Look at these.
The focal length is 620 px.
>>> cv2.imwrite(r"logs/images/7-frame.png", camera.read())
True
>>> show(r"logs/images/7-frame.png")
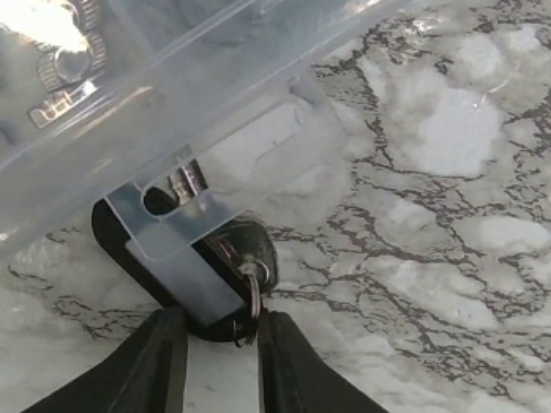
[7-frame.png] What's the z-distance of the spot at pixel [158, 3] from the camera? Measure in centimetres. 12.4 centimeters
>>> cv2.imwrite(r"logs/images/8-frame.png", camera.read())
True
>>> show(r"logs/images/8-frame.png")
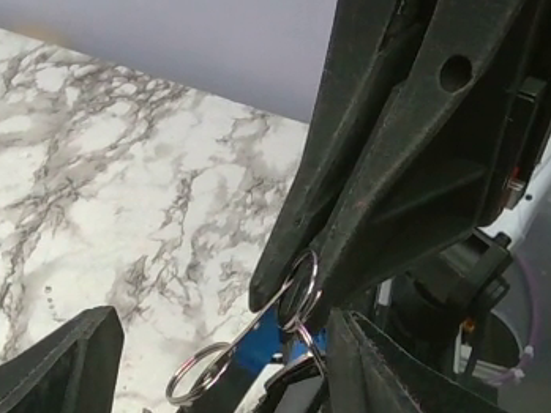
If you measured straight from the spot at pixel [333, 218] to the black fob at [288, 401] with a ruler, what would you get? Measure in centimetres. 5.4 centimeters
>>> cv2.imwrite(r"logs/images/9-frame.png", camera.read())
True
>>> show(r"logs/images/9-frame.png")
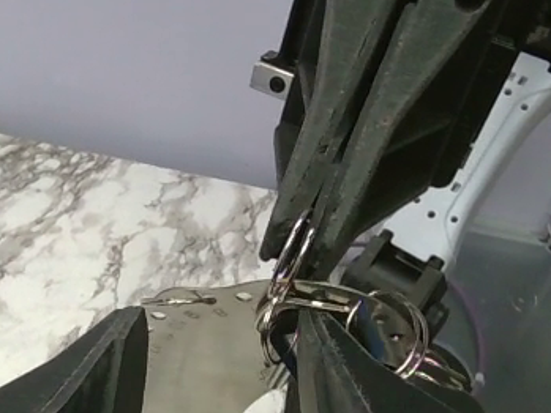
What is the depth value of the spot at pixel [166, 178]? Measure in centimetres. 80.2 centimeters
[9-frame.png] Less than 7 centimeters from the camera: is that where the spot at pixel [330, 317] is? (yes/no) no
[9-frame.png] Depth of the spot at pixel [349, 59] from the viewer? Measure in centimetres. 15.6 centimeters
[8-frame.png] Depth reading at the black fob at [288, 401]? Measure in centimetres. 17.3 centimeters
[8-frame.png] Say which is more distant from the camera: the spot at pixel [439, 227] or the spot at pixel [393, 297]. the spot at pixel [393, 297]
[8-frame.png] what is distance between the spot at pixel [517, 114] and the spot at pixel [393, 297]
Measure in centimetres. 44.3 centimeters
